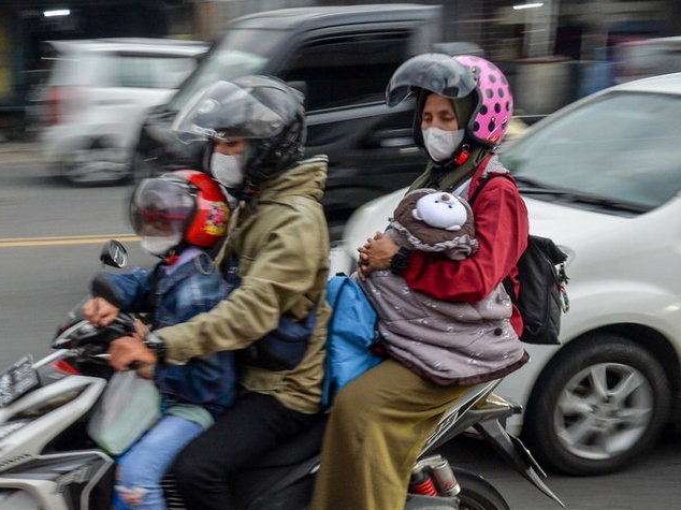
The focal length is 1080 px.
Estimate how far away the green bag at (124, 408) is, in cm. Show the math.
Opposite edges: (150, 379), (110, 455)
Physical size: about 24.7 cm
Size in pixels = sqrt((150 - 110)^2 + (455 - 379)^2) = 86 px
Distance = focal length * physical size / size in pixels = 1080 * 24.7 / 86 = 310.2 cm
